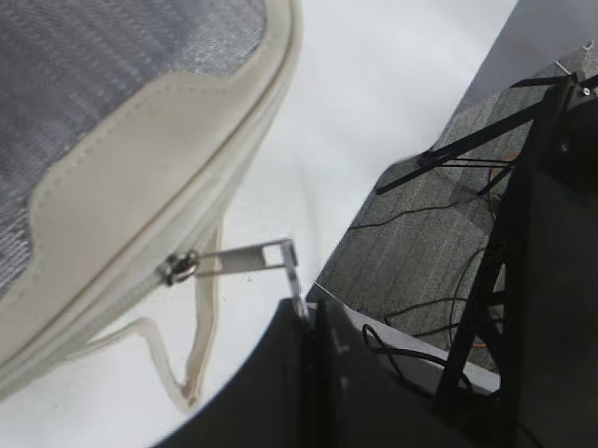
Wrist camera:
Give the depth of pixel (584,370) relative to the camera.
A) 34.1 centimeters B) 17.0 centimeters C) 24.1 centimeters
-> A) 34.1 centimeters
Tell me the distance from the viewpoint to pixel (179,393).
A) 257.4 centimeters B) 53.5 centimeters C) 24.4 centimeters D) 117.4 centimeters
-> C) 24.4 centimeters
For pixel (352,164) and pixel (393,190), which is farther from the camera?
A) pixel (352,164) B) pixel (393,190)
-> B) pixel (393,190)
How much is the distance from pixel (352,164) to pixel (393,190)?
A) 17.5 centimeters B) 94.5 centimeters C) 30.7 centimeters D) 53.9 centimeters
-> B) 94.5 centimeters
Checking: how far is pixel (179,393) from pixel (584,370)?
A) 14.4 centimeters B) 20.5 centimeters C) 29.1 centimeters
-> C) 29.1 centimeters
